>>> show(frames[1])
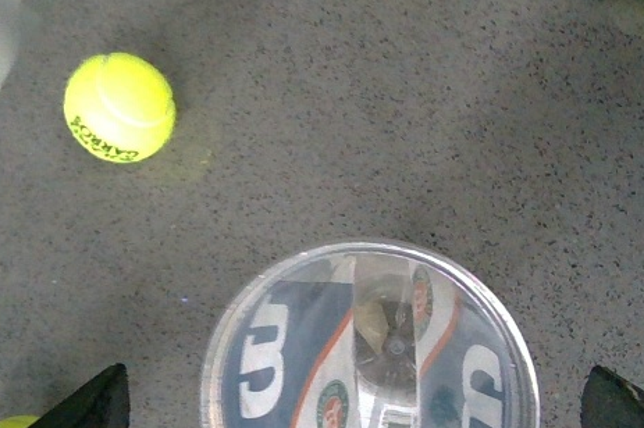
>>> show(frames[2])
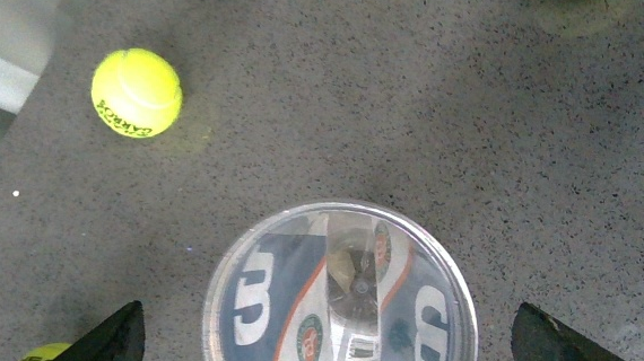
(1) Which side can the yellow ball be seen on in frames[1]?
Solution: Left
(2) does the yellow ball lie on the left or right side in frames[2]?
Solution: Left
